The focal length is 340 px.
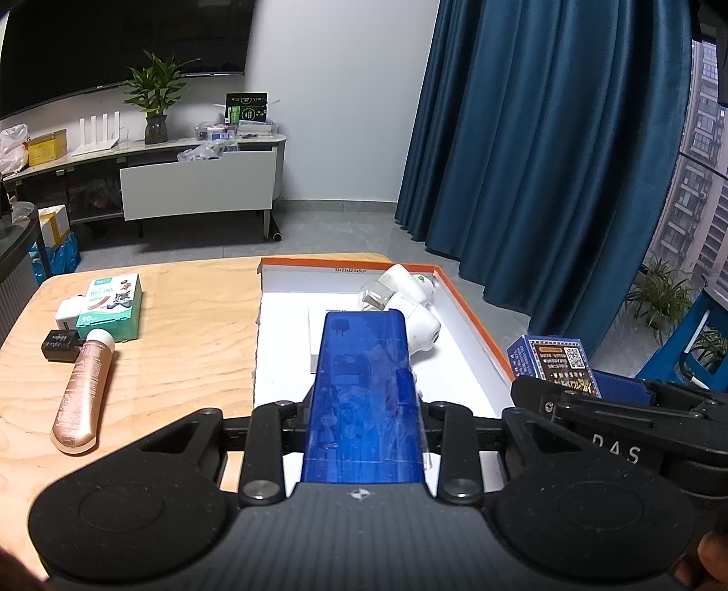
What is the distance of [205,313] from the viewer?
365 millimetres

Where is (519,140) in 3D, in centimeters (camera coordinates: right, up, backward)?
(58.5, 63.0, -104.5)

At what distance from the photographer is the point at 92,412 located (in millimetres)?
207

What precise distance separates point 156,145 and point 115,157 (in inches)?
7.16

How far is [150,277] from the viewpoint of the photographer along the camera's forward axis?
40.7 centimetres

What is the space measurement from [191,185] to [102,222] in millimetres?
650

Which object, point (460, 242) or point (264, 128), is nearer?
point (264, 128)

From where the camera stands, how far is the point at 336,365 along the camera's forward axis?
108 millimetres

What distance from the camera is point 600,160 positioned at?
75.5 cm

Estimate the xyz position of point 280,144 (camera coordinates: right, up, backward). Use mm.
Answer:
(-331, 676, -1238)

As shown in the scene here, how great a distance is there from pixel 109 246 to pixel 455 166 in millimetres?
1574

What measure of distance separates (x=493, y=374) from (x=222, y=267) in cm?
37.7

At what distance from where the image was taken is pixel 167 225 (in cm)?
141.2

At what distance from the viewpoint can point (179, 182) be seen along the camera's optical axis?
1033 millimetres

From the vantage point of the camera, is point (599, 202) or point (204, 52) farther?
point (204, 52)

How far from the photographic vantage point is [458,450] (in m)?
0.07

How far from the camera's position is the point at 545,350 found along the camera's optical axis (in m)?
0.18

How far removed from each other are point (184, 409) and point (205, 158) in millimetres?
1097

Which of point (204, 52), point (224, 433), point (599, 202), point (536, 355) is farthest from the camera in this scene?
point (204, 52)

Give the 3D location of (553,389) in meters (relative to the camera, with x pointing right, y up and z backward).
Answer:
(0.090, -0.037, -0.138)

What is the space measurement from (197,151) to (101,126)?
65.3 centimetres

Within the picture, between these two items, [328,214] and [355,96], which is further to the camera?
[328,214]

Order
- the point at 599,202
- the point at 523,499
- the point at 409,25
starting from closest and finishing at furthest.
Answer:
the point at 523,499, the point at 599,202, the point at 409,25
